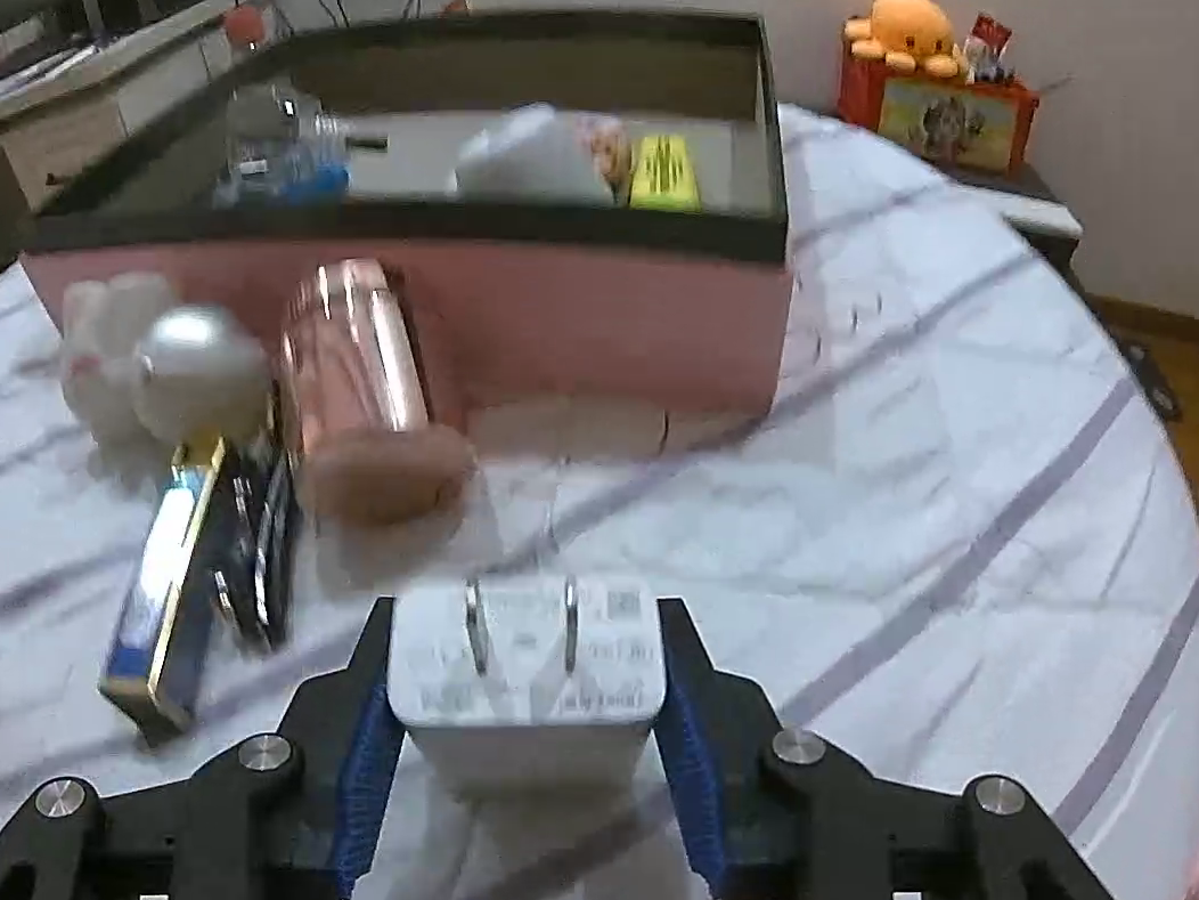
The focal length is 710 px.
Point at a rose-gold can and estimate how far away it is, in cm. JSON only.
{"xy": [369, 442], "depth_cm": 14.4}
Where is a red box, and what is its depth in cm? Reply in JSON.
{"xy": [952, 122], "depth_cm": 88.8}
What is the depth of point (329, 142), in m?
0.265
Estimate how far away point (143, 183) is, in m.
0.275
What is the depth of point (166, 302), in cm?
19.6
